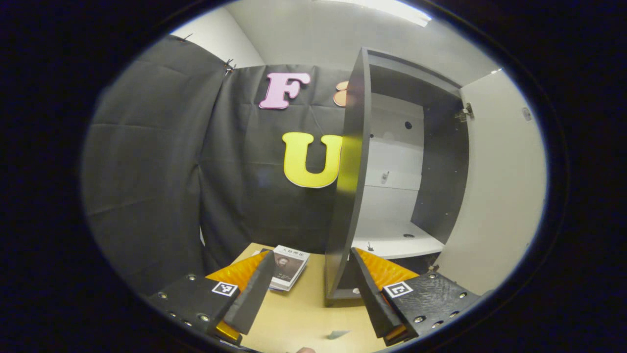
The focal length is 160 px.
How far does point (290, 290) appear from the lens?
0.553 m

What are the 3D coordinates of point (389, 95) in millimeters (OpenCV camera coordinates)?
(379, -466, 601)

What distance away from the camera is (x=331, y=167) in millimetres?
939

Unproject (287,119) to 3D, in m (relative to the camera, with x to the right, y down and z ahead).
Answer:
(-0.161, -0.433, 0.941)

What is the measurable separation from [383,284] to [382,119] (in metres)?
0.772

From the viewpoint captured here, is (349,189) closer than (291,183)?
Yes

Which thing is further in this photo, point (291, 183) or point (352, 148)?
point (291, 183)

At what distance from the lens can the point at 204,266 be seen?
76.4cm

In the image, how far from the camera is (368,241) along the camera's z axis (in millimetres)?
486

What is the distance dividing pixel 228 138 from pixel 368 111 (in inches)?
36.23

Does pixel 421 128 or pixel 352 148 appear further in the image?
pixel 421 128

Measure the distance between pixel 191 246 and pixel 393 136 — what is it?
1.418 meters

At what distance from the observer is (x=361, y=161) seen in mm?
341

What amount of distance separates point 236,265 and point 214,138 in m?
1.083

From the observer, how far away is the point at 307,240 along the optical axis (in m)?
0.966

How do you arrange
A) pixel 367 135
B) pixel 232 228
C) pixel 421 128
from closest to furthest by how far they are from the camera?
pixel 367 135, pixel 421 128, pixel 232 228

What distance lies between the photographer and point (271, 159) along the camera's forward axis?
0.943 meters

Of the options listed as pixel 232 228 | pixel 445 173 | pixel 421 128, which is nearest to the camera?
pixel 445 173

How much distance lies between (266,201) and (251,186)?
14.7 cm

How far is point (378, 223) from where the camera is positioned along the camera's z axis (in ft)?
2.172

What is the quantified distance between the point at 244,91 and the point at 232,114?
22.2cm

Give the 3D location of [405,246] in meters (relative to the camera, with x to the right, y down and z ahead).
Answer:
(0.322, 0.266, 0.429)

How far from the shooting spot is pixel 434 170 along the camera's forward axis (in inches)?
21.83
